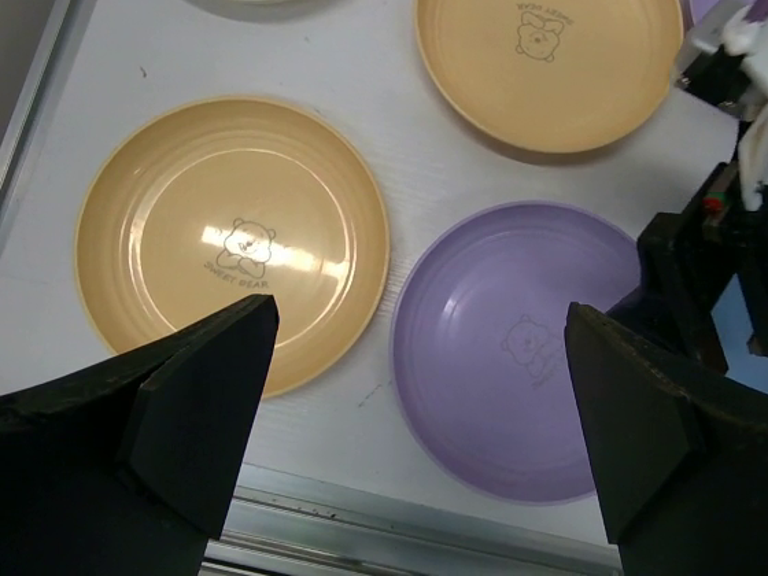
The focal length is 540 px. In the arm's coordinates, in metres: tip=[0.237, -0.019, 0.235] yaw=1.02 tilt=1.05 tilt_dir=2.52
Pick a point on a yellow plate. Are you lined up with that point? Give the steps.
Yellow plate: at (236, 198)
Spot straight below the gripper: (393, 327)
Offset right in the image ~ -0.109 m
Offset up in the image ~ 0.087 m
Image right, in the arm's axes = (cos(yaw), sin(yaw)) = (cos(1.02), sin(1.02)) = (0.523, 0.852)
Image up, in the arm's axes = (-sin(yaw), cos(yaw)) = (-0.852, 0.523)
Move = offset right * image right + offset up * image up = -0.109 * (0.523, 0.852) + 0.087 * (-0.852, 0.523) = (-0.131, -0.047) m
New position = tip + move = (0.237, -0.019) + (-0.131, -0.047) = (0.106, -0.066) m
Distance to move = sqrt((-0.131)**2 + (-0.047)**2) = 0.139 m
Lined up (within 0.02 m)? 0.139 >= 0.02, so no
